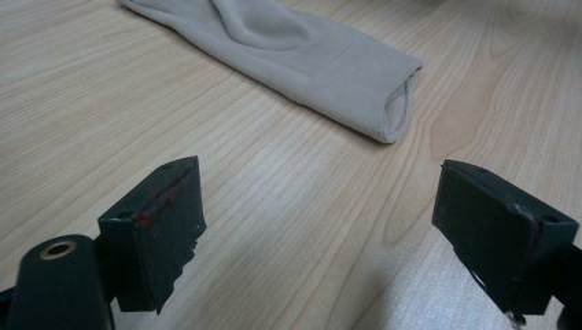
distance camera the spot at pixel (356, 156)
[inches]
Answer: 6.0 in.
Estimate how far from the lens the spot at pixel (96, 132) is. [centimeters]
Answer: 15.2 cm.
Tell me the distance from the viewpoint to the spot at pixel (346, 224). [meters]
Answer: 0.128 m.
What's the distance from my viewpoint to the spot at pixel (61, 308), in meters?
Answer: 0.048 m.
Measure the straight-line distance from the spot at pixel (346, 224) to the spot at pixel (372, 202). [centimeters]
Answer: 1.8 cm.
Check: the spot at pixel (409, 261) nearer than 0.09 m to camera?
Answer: No.
